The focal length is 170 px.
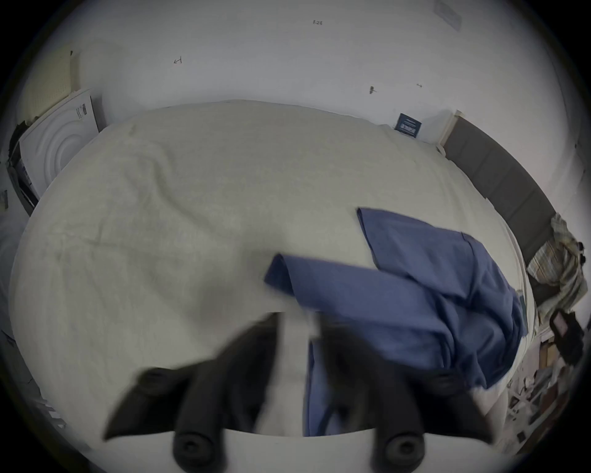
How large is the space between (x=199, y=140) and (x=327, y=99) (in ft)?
2.315

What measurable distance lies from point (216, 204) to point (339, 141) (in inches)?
14.81

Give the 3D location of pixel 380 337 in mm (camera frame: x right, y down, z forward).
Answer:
(85, 101, 145)

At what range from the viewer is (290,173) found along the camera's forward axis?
0.938 feet

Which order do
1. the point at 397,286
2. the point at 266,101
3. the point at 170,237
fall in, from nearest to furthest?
the point at 397,286
the point at 170,237
the point at 266,101

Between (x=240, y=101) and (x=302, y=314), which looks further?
(x=240, y=101)

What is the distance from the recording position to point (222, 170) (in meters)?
0.265

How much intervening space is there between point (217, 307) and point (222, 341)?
33mm

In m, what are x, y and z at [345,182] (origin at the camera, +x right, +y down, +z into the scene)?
(0.090, -0.100, 0.301)

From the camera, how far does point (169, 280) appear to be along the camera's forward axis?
0.151m

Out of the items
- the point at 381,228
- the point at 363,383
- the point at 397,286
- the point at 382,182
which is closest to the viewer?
the point at 363,383

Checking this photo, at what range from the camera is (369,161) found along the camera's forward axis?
0.380 metres

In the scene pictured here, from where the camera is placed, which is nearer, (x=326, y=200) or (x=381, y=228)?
(x=381, y=228)

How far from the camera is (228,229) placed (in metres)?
0.200

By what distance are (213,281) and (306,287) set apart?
0.306 feet

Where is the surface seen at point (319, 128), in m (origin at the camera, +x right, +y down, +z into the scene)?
(0.073, -0.330, 0.465)

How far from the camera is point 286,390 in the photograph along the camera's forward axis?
0.116m

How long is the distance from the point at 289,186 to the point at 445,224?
1.140 feet

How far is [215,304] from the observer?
15.0cm

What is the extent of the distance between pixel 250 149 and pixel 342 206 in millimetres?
217

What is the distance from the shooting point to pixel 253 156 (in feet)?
0.992

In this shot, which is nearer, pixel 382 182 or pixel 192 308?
pixel 192 308

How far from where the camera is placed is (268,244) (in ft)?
0.652
